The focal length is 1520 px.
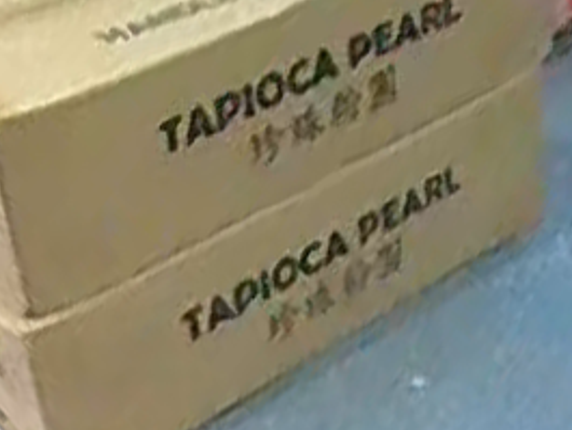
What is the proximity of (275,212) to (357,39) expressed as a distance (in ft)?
0.55

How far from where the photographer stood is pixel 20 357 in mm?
1199

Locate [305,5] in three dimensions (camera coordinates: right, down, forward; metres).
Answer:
(0.016, -0.172, 1.248)

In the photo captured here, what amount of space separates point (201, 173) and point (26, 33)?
19.2 centimetres

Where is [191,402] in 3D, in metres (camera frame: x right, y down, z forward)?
(-0.078, 0.155, 1.264)

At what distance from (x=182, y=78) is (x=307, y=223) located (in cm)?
21.9

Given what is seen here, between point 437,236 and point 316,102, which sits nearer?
point 316,102

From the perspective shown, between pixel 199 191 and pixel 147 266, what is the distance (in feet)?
0.25

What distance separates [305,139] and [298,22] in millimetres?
125

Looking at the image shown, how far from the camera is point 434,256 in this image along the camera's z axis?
1453 millimetres

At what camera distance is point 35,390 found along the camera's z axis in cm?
120.2

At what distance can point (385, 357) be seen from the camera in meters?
1.33

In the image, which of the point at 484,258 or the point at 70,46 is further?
the point at 484,258

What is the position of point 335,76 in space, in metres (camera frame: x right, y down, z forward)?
(0.043, -0.119, 1.311)

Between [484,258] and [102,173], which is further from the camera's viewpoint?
[484,258]

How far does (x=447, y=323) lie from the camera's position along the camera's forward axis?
1.46 m

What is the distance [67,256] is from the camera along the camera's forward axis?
1.25 meters

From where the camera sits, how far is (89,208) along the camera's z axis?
1.25 m

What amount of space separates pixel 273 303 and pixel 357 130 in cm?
17.2

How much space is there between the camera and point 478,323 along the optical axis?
144.9cm

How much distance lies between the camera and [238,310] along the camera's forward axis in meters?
1.31
